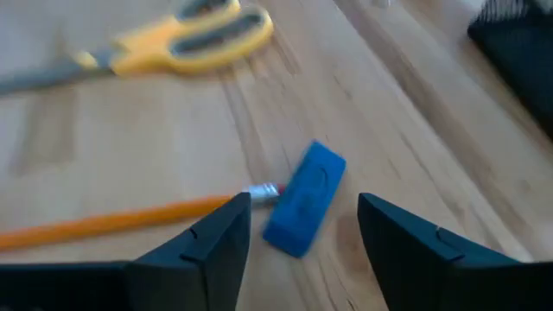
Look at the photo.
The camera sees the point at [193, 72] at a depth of 6.7 inches.
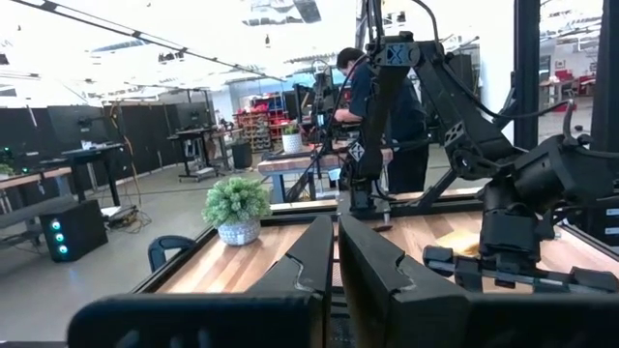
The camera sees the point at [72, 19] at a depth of 152.0 inches.
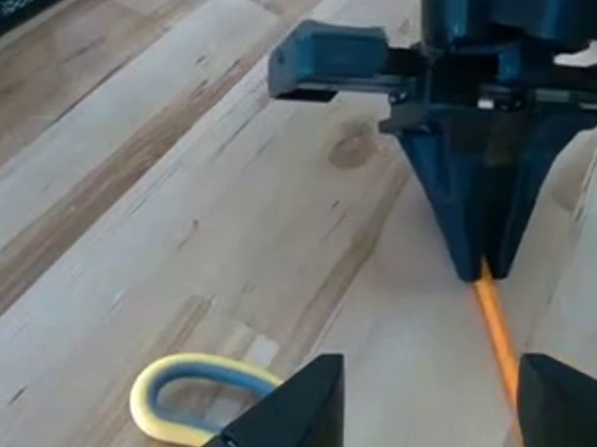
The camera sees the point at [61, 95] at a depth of 12.1 inches.
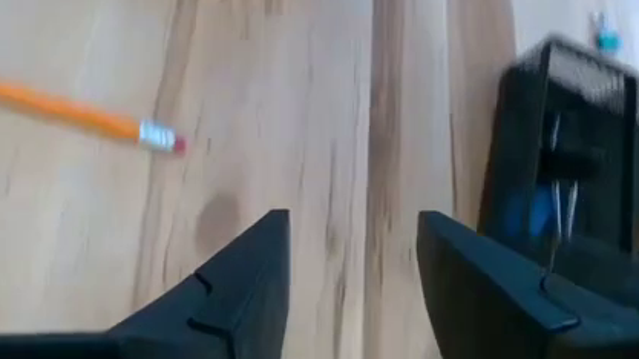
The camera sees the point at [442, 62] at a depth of 10.2 inches.
